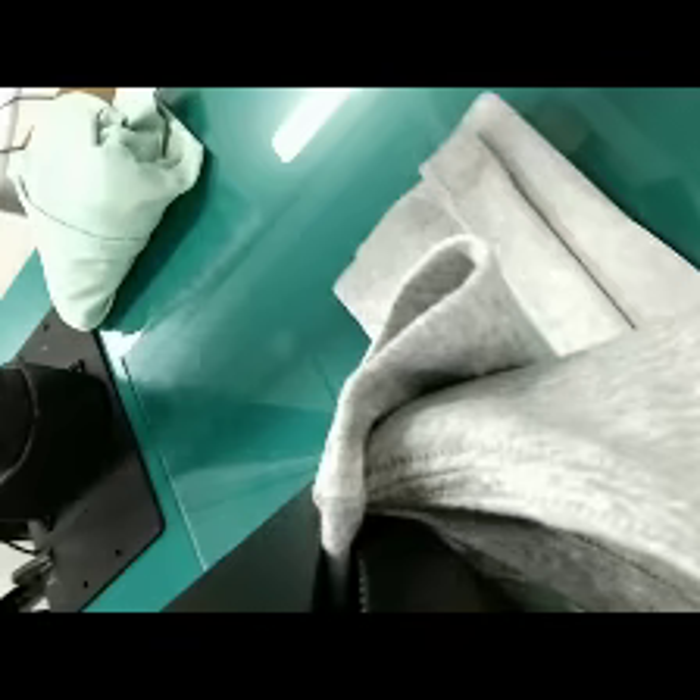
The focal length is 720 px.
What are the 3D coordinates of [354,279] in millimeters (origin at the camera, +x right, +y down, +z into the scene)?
(33, -69, 450)

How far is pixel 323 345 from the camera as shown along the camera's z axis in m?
0.469

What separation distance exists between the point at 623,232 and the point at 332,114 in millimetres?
228

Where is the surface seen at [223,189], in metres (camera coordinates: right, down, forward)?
(-0.062, -0.156, 0.555)

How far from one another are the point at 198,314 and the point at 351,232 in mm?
155

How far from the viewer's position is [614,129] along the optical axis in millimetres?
357

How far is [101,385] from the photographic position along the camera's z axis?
62.6cm

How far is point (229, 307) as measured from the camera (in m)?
0.537

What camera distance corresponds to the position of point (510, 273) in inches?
14.54

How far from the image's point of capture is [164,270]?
0.596 meters

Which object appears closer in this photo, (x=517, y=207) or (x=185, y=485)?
(x=517, y=207)

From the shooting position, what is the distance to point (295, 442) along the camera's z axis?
18.68 inches

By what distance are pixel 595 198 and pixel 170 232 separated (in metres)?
0.356

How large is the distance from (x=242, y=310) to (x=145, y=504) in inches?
6.90

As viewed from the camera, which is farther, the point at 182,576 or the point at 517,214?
the point at 182,576

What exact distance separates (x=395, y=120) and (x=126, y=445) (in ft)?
1.088

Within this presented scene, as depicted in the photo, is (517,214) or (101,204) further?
(101,204)

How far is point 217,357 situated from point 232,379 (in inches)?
1.01

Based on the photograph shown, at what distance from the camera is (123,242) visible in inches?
22.59

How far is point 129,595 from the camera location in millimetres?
576

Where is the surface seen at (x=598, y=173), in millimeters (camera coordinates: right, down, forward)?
(148, -108, 359)
